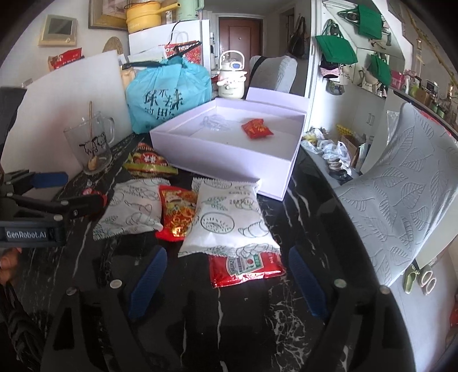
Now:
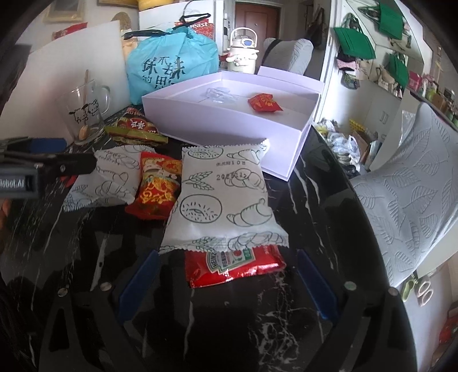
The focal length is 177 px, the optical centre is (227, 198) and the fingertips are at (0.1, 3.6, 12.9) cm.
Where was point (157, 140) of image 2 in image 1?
[169, 172]
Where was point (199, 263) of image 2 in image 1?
[220, 269]
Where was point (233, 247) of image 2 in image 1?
[240, 254]
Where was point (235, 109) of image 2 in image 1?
[232, 142]
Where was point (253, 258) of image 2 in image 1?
[261, 266]
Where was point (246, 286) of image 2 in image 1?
[257, 285]
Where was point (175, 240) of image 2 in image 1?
[195, 246]
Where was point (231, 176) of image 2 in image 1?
[241, 202]
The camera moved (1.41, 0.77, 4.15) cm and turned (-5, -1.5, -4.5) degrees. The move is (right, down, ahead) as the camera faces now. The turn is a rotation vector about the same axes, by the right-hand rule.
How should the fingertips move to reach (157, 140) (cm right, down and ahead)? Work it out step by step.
Match in image 1: (169, 172)
Lens distortion: too large to triangulate
Depth ≈ 20.4 cm
Right of the camera ≈ -8.8 cm
Down from the camera ≈ -7.4 cm
Offset = (right, down, depth) − fingertips = (-8.8, -7.4, 20.4) − (0.1, 3.6, 12.9) = (-8.9, -11.0, 7.5) cm
Between the fingers? no
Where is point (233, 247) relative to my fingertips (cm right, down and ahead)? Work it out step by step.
Match in image 1: (240, 254)
Lens distortion: small
With the camera's turn undone = (240, 254) rotated by (5, 1.5, 4.5) degrees = (241, 239)
Parallax in x = 241 − 233 = 8 px, too small to triangulate
Depth ≈ 11.1 cm
Right of the camera = (x − centre x) × depth ÷ focal length = (233 − 227) × 11.1 ÷ 177 = 0.4 cm
Down from the camera = (y − centre y) × depth ÷ focal length = (247 − 198) × 11.1 ÷ 177 = 3.1 cm
Offset = (right, down, depth) − fingertips = (0.4, 3.1, 11.1) − (0.1, 3.6, 12.9) = (0.3, -0.5, -1.8) cm
Between the fingers? yes
